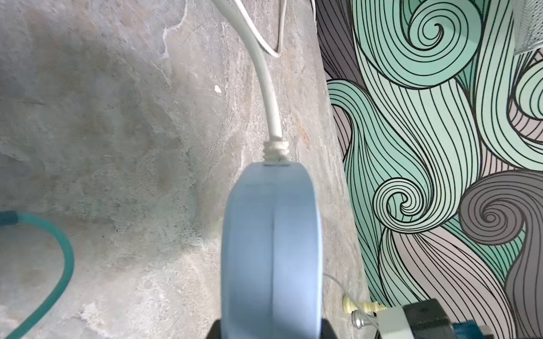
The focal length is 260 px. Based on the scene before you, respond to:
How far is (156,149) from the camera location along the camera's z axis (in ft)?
0.615

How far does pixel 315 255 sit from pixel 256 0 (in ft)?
1.170

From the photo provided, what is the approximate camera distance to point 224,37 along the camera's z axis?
0.276 meters

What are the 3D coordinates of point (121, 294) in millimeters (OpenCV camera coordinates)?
(-90, 71, 151)

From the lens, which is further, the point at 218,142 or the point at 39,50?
the point at 218,142

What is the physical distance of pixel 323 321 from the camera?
88mm

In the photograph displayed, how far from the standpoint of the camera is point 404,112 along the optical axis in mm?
514

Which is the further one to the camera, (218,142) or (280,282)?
(218,142)

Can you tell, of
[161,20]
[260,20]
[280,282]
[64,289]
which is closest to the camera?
[280,282]

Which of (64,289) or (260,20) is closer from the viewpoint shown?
(64,289)

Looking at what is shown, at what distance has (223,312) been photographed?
0.073m

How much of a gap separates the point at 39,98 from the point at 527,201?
64.7 cm

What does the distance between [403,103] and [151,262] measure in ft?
1.694

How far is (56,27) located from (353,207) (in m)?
0.566

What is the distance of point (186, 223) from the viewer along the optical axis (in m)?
0.196

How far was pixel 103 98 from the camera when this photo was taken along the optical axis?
0.540ft

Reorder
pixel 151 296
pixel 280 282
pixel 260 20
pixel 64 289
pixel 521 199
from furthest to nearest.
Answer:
1. pixel 521 199
2. pixel 260 20
3. pixel 151 296
4. pixel 64 289
5. pixel 280 282

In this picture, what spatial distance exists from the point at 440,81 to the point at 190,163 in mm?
483

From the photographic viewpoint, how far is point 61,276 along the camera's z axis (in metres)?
0.130

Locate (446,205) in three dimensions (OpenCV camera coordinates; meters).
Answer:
(0.345, 0.068, 0.503)

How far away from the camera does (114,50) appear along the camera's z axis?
17.6cm

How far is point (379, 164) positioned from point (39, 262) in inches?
21.80

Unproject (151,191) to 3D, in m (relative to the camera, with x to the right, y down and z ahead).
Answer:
(-0.084, 0.015, 0.178)
